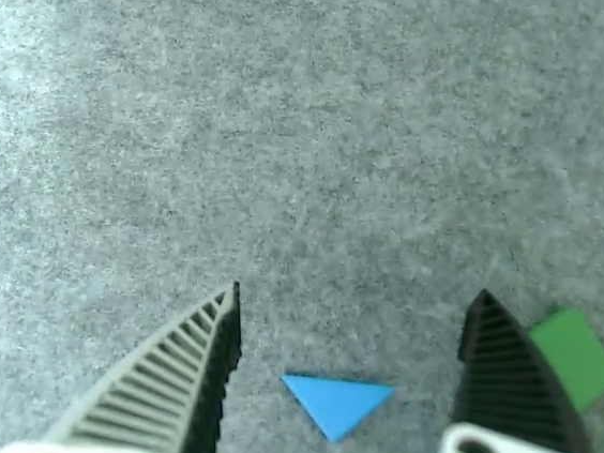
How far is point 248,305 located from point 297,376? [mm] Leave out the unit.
32

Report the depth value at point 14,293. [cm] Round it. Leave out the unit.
18

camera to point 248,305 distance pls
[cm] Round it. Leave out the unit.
19

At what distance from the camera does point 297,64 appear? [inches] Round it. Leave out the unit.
8

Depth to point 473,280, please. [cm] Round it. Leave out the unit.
20

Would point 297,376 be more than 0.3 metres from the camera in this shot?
Nope.

